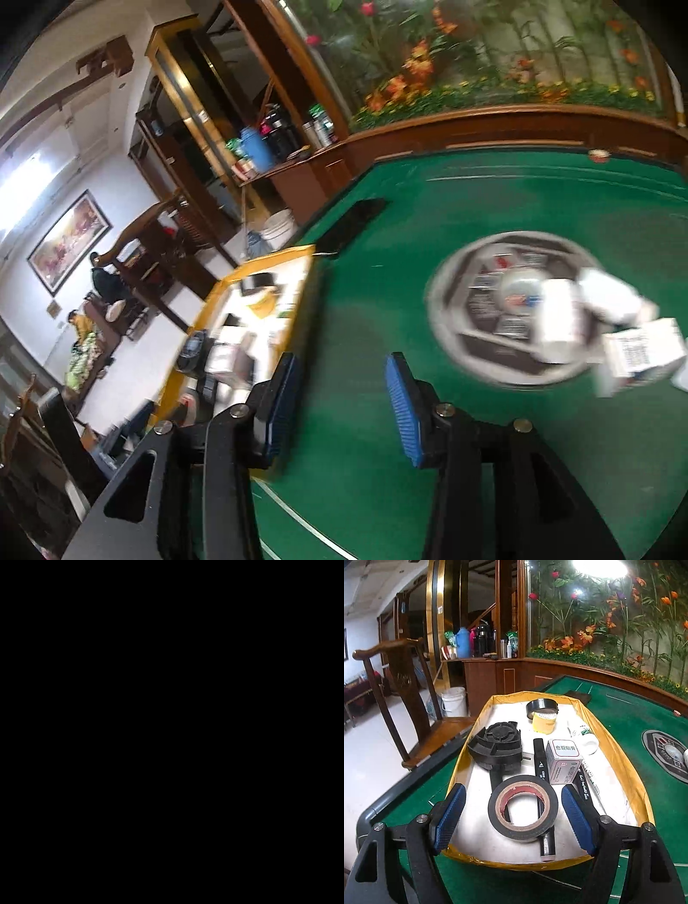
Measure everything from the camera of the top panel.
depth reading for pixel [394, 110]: 107.7 cm
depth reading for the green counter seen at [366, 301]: 29.7 cm
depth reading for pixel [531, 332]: 17.8 cm
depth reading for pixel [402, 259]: 32.4 cm
